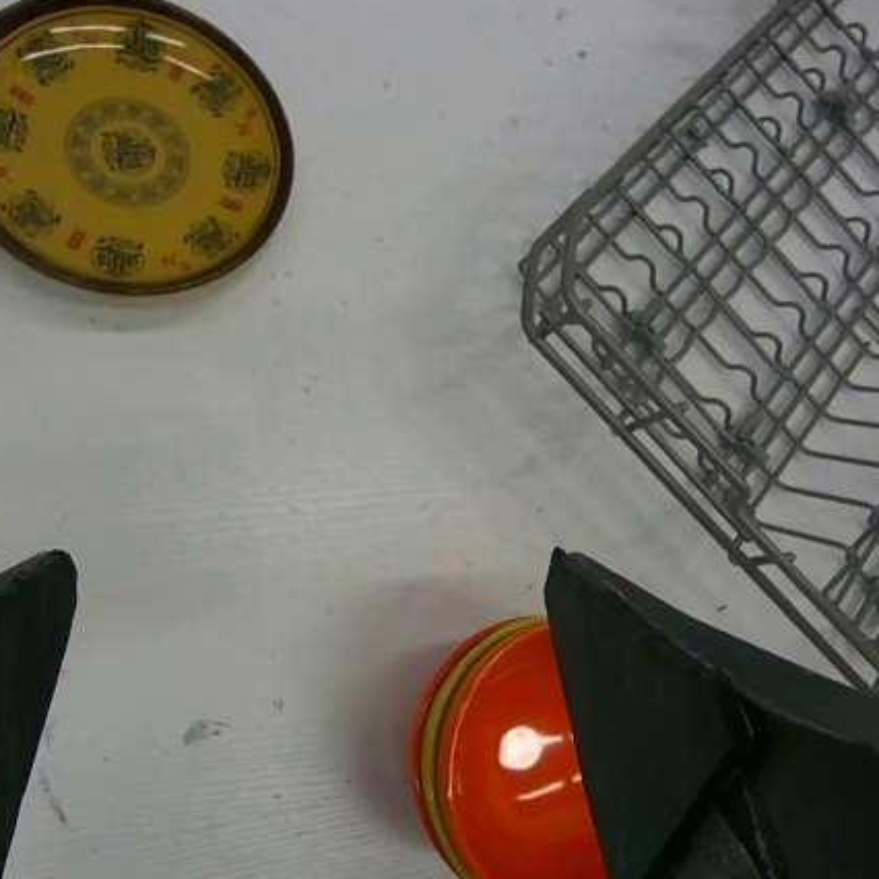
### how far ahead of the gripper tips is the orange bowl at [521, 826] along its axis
2.3cm

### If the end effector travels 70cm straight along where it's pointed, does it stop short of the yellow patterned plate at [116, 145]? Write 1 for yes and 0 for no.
0

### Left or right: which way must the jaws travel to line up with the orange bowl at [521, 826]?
right

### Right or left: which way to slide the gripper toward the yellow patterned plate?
left

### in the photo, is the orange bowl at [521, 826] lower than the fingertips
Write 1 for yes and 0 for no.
1

